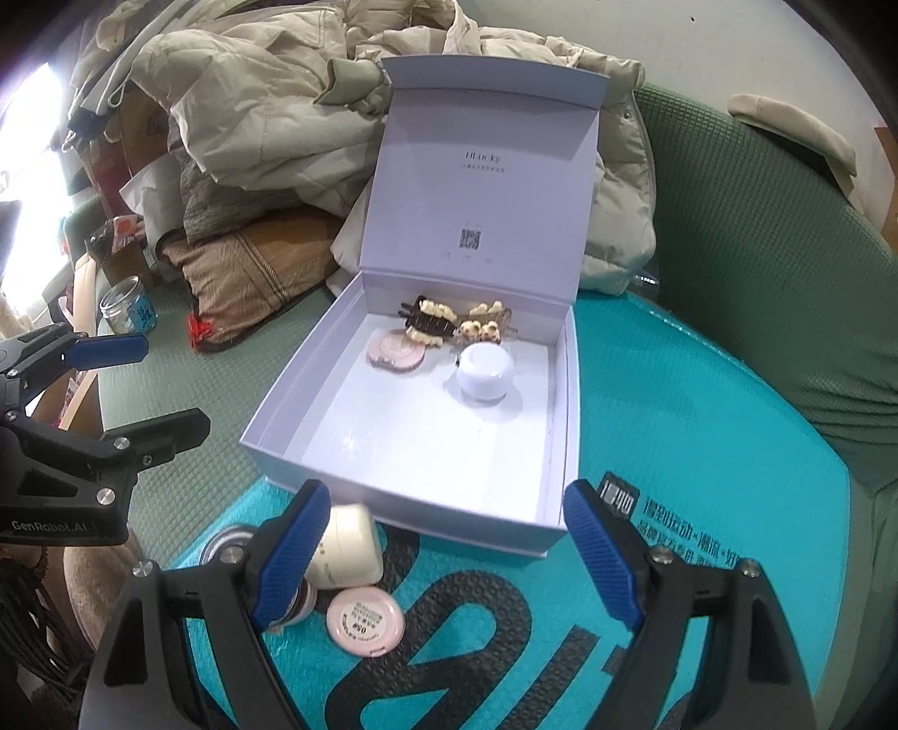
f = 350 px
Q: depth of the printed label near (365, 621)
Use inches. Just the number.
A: 6.6
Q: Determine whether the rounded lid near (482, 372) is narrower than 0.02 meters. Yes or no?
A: no
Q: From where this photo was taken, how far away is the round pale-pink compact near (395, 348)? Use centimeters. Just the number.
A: 32.0
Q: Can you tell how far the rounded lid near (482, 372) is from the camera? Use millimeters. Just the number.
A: 276
